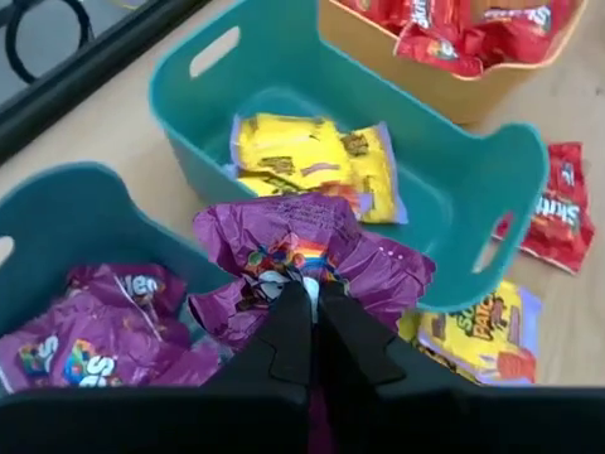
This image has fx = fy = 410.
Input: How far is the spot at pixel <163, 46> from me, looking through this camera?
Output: 12.7 inches
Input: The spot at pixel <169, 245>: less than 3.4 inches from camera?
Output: no
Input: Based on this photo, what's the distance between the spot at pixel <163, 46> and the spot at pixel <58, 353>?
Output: 9.7 inches
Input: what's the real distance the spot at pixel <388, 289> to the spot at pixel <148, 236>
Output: 5.8 inches
